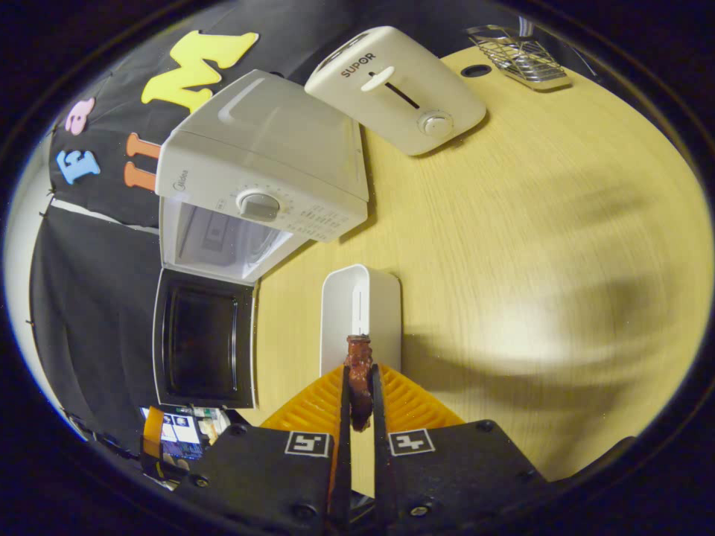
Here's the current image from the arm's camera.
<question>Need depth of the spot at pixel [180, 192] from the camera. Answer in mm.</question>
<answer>175 mm.</answer>
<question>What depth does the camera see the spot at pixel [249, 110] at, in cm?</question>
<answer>17.8 cm.</answer>
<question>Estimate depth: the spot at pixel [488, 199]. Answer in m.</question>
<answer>0.193 m.</answer>
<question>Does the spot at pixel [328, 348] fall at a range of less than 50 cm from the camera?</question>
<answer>Yes.</answer>
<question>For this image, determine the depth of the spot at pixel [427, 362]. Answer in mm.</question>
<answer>195 mm.</answer>
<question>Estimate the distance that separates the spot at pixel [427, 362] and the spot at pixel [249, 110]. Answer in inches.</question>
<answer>13.4 in.</answer>
